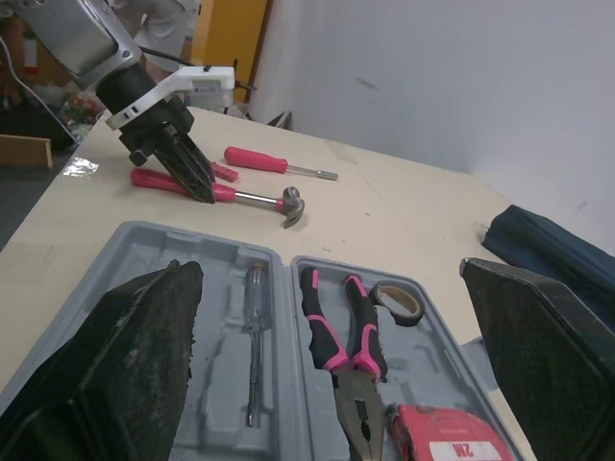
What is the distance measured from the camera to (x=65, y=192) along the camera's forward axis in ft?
1.060

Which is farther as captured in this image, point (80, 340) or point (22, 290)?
point (22, 290)

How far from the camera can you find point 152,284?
7.6 cm

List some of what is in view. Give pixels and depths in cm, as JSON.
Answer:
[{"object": "thin screwdriver", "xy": [253, 327], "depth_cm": 23.6}, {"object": "tape roll", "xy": [400, 301], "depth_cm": 31.9}]

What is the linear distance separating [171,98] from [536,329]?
341 mm

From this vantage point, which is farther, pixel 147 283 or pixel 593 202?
pixel 593 202

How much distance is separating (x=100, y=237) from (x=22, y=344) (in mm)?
107

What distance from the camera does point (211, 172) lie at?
0.393m

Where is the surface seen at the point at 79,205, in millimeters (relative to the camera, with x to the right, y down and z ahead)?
(-191, -21, 314)

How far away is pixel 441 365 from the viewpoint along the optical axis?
0.872 feet

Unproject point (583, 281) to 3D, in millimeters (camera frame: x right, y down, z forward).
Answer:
(319, 61, 442)

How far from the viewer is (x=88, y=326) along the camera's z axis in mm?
63

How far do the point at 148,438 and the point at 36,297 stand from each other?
0.675ft

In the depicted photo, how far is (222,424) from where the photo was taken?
0.569 ft

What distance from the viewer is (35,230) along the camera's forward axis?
0.271 meters

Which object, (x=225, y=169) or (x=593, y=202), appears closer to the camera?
(x=225, y=169)

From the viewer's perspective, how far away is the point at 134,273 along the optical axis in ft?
0.832

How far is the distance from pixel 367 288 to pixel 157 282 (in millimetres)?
257
